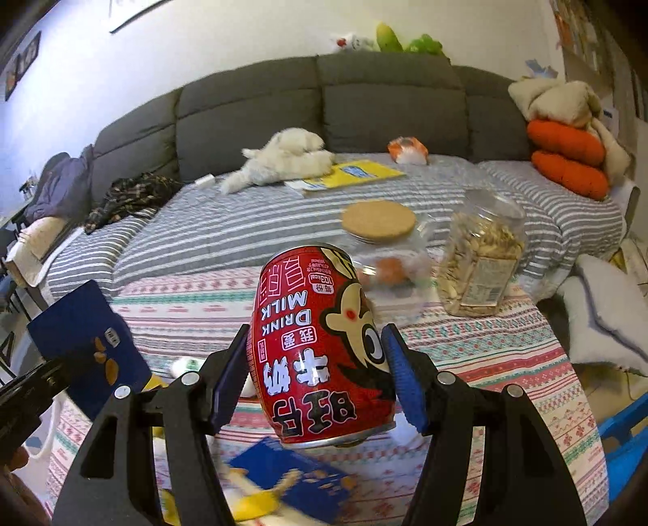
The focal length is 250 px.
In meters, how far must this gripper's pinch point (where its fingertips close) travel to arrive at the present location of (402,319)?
0.189

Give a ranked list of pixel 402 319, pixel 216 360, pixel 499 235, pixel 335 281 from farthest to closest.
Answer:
pixel 402 319, pixel 499 235, pixel 335 281, pixel 216 360

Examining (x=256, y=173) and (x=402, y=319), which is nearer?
(x=402, y=319)

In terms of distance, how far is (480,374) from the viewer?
0.217 metres

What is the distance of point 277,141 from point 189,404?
2.436ft

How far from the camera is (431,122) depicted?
2.387ft

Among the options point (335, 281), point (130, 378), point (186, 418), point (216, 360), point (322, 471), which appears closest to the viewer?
point (186, 418)

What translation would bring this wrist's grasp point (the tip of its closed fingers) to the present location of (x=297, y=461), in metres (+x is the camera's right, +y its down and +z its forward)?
(-0.018, 0.116, 0.024)

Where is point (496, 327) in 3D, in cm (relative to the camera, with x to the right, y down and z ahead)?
(23.6, 7.9, 26.5)

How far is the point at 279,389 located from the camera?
0.081 metres

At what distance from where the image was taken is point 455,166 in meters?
0.642

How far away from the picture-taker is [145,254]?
17.44 inches

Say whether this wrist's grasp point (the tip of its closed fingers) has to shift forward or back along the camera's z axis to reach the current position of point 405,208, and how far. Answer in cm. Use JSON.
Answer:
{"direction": "forward", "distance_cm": 13.9}

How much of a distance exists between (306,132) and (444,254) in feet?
1.813

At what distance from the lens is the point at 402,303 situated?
278 millimetres

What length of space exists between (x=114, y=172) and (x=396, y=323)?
1.200 metres

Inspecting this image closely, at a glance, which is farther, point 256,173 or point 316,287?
point 256,173

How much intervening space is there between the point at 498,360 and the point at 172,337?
0.438 metres

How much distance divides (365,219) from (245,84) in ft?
2.818

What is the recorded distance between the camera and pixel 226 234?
17.10 inches

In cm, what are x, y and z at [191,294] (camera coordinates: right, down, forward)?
(-21.3, 4.4, 37.6)

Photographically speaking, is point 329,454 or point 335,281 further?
point 329,454

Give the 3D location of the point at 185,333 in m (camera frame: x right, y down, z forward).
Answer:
(-0.195, 0.096, 0.318)

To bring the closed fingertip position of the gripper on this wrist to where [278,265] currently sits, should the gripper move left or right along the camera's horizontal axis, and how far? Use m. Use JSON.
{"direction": "left", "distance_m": 0.019}

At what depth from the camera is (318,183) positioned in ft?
1.709

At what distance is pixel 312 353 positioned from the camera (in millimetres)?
84

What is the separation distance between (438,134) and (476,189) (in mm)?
666
